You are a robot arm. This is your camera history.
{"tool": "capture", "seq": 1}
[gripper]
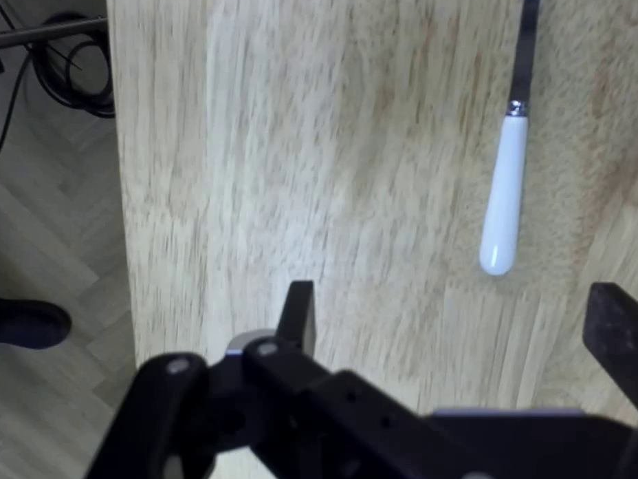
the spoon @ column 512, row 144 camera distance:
17.2cm
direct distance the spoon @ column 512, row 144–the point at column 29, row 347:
128.4cm
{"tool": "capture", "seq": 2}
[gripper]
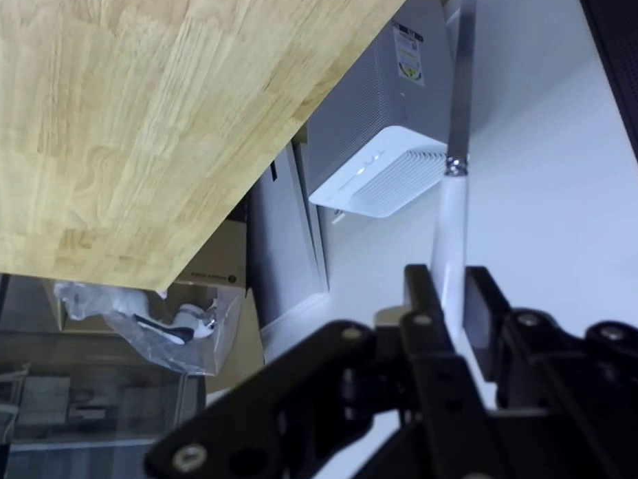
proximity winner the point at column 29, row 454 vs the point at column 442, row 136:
the point at column 442, row 136
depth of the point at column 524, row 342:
11.3cm
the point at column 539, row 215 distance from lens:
95.3cm
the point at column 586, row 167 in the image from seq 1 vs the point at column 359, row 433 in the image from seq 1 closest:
the point at column 359, row 433 in the image from seq 1
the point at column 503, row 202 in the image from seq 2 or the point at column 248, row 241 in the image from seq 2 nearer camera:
the point at column 503, row 202 in the image from seq 2
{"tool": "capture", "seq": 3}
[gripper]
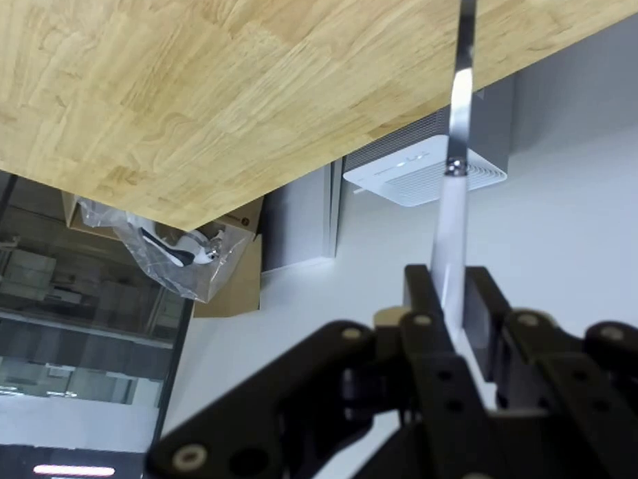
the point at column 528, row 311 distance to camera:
12.6cm
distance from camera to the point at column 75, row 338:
485.5cm
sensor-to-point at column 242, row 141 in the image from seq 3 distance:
73.9cm
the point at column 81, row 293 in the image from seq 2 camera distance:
173.7cm
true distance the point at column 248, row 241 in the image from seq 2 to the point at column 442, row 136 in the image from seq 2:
113.0cm
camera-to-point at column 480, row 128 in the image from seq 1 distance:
17.8cm
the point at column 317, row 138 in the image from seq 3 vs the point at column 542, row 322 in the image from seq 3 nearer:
the point at column 542, row 322 in the image from seq 3
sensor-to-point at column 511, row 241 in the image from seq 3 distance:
110.3cm
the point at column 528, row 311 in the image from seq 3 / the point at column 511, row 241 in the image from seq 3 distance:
104.7cm
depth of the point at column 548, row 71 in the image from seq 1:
16.6cm
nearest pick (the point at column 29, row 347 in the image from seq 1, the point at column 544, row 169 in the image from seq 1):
the point at column 544, row 169 in the image from seq 1
